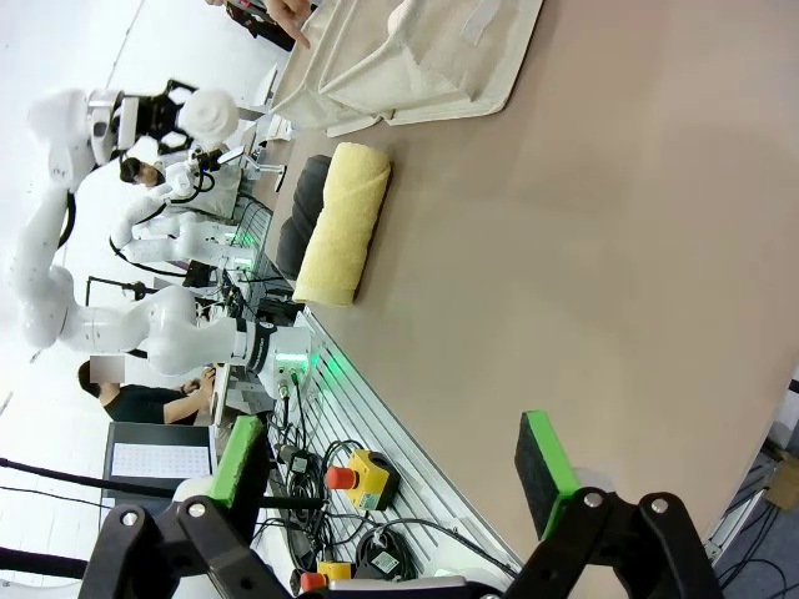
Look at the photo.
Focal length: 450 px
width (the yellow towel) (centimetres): 7.1
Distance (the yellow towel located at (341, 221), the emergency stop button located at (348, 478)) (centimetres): 38.9
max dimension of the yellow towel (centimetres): 20.8
